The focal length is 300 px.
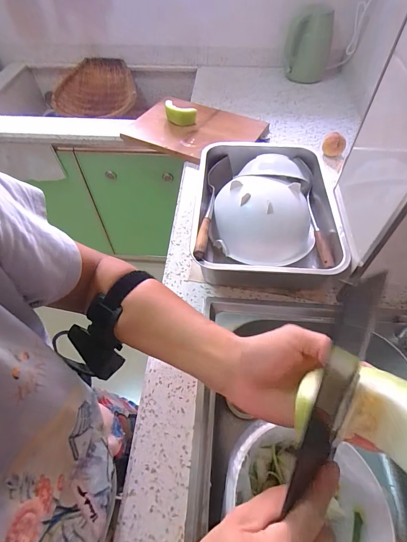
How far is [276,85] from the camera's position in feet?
3.605

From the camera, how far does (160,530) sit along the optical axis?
43.0 centimetres

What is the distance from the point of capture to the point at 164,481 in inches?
18.00

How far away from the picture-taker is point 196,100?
125.8 cm

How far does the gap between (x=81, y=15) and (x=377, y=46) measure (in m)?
1.075

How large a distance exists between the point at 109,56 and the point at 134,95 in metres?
0.199

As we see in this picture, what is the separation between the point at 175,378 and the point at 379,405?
358 mm

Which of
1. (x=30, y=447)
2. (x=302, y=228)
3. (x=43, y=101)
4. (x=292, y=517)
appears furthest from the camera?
(x=43, y=101)

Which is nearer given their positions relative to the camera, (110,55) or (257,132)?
(257,132)

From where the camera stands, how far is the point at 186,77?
3.917 feet

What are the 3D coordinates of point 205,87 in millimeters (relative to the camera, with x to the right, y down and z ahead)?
(9, -794, 1234)

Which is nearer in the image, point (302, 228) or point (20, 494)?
point (20, 494)

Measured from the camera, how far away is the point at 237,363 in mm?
272

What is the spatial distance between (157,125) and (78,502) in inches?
36.22

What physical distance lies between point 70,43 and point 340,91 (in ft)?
3.525

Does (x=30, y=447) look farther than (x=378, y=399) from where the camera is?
Yes

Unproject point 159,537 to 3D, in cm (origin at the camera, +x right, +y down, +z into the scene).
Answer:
(-5.7, 34.1, 42.6)

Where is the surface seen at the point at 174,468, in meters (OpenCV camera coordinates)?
(-0.042, 0.281, 0.465)

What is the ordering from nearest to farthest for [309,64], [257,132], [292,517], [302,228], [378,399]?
1. [292,517]
2. [378,399]
3. [302,228]
4. [257,132]
5. [309,64]

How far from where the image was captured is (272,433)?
1.574ft

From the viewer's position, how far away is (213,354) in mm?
284

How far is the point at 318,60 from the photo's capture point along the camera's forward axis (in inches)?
43.29

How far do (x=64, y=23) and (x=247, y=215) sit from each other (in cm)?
115.5
